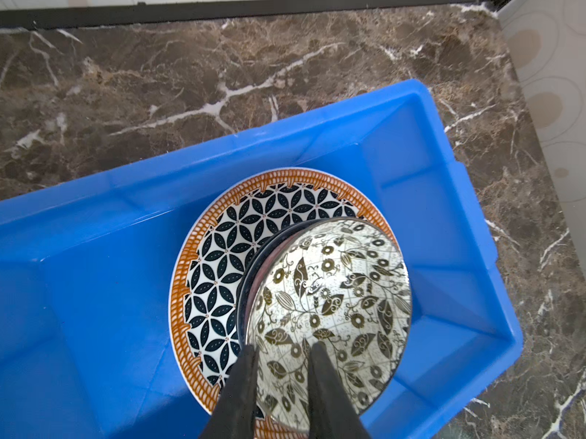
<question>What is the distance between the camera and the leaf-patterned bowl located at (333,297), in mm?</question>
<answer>approx. 189 mm</answer>
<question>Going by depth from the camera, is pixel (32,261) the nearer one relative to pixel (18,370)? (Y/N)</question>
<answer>N</answer>
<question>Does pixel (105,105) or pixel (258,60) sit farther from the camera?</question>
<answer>pixel (258,60)</answer>
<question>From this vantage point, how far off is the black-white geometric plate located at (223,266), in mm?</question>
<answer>approx. 211 mm</answer>
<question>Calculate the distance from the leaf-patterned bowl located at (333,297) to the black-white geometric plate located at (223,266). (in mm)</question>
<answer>approx. 95 mm</answer>
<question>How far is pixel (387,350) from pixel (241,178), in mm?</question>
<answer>approx. 174 mm</answer>
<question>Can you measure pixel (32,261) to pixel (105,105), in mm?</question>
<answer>approx. 141 mm</answer>
